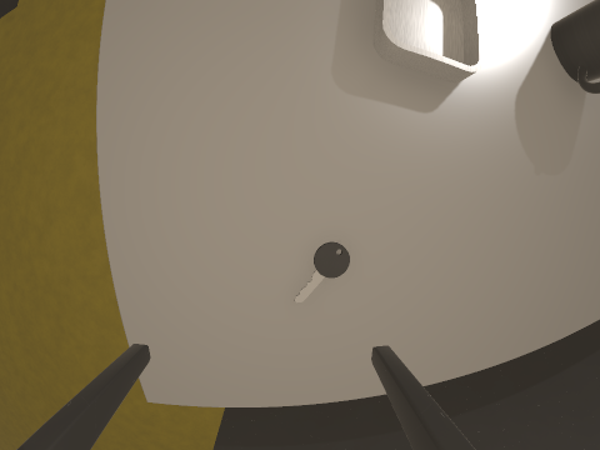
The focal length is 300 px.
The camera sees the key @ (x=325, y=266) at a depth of 19.9 cm.
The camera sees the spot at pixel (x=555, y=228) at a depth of 20.7 cm.
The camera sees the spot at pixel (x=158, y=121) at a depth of 18.6 cm.
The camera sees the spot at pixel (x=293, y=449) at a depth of 37.3 cm.
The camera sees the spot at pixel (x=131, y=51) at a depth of 17.8 cm.
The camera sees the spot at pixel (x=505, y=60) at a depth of 18.9 cm.
